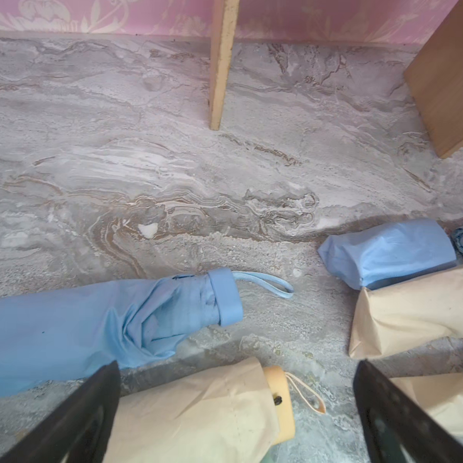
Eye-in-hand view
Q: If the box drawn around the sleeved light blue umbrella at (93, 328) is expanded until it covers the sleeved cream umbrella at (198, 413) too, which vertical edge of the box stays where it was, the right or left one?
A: Left.
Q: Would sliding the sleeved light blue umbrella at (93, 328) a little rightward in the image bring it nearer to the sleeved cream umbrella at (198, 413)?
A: Yes.
